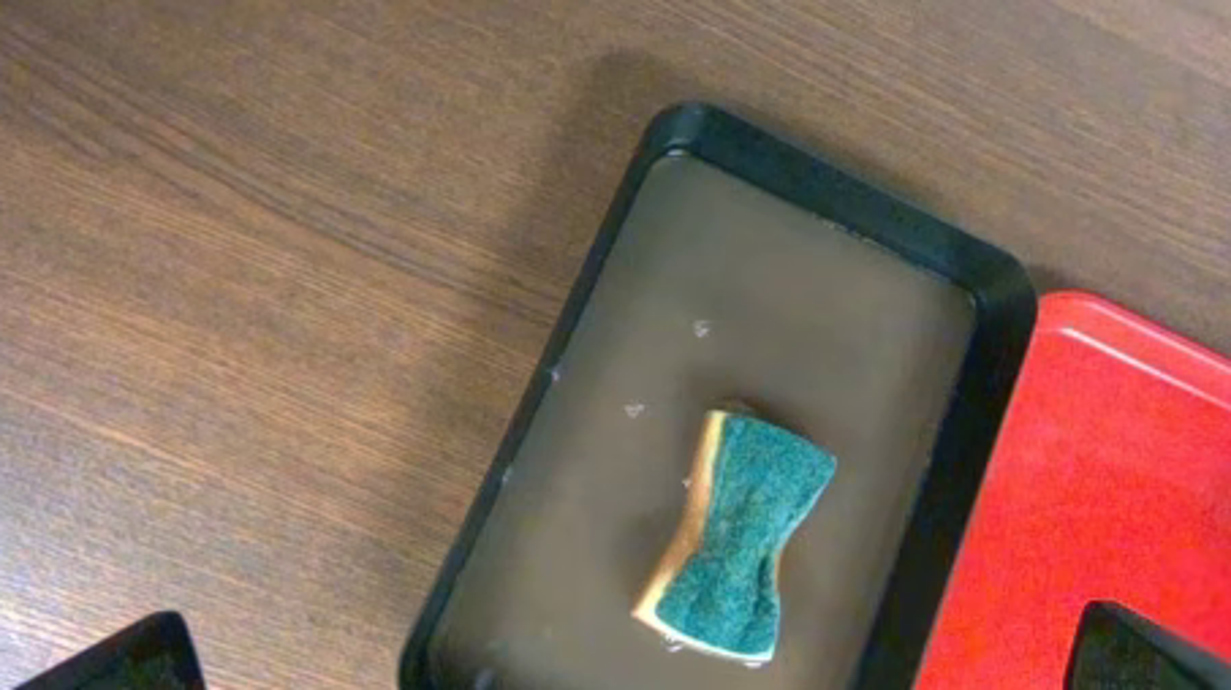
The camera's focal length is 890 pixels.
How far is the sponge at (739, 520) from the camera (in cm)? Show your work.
Actual size: about 9.5 cm
Edge pixels: (697, 648), (772, 423)
Size in the image = sqrt((772 - 697)^2 + (648 - 423)^2) = 237 px
Depth = focal length * actual size / size in the image = 890 * 9.5 / 237 = 35.7 cm
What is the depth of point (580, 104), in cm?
40.6
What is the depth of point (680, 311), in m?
0.393
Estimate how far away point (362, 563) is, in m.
0.354
